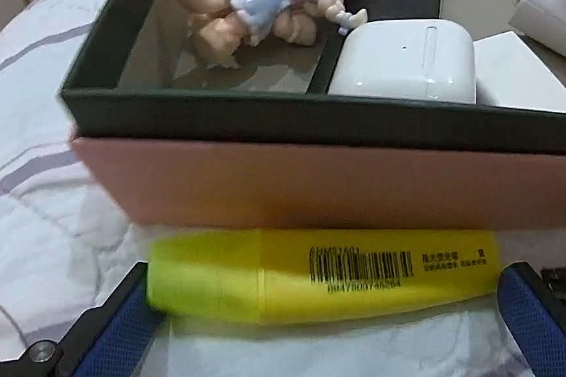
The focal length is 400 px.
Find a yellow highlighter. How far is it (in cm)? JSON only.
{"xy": [228, 275], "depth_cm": 9.6}
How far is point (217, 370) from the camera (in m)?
0.093
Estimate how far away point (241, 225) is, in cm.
11.1
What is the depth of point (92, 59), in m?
0.082
